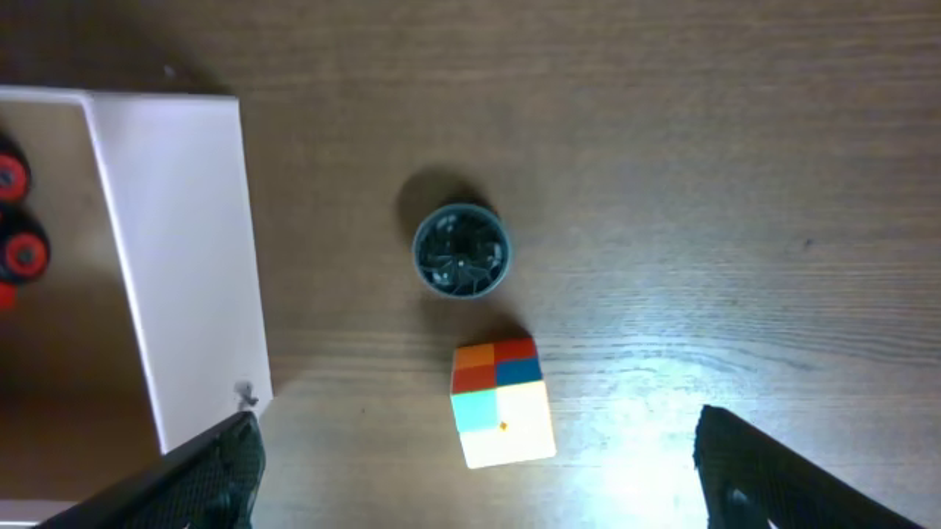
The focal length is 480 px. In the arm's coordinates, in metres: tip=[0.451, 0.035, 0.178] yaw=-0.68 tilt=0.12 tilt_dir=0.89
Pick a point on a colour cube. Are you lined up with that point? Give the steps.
Colour cube: pixel (502, 400)
Where the gripper would land: (467, 236)
Gap right in the picture ≈ 0.019 m
Gap up in the picture ≈ -0.084 m
Picture right, in the arm's axes = (cos(yaw), sin(yaw)) = (cos(-0.68), sin(-0.68)) = (0.778, -0.629)
Picture up, in the arm's axes = (-sin(yaw), cos(yaw)) = (0.629, 0.778)
Move = gap right · picture right + gap up · picture up = 0.019 · (0.778, -0.629) + (-0.084) · (0.629, 0.778) = (-0.038, -0.077) m
Goal = tip + move = (0.451, 0.035) + (-0.038, -0.077) = (0.413, -0.042) m
Length of the move = √((-0.038)² + (-0.077)²) = 0.086 m
Lined up (within 0.02 m)? 0.086 ≥ 0.02, so no
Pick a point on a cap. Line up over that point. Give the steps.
Cap: pixel (462, 253)
Where the gripper would land: (467, 236)
Gap right in the picture ≈ -0.002 m
Gap up in the picture ≈ -0.010 m
Picture right, in the arm's axes = (cos(yaw), sin(yaw)) = (cos(-0.68), sin(-0.68)) = (0.778, -0.629)
Picture up, in the arm's axes = (-sin(yaw), cos(yaw)) = (0.629, 0.778)
Move = gap right · picture right + gap up · picture up = -0.002 · (0.778, -0.629) + (-0.010) · (0.629, 0.778) = (-0.008, -0.007) m
Goal = tip + move = (0.451, 0.035) + (-0.008, -0.007) = (0.443, 0.028) m
Length of the move = √((-0.008)² + (-0.007)²) = 0.011 m
Already lined up (within 0.02 m)? 0.011 < 0.02, so yes
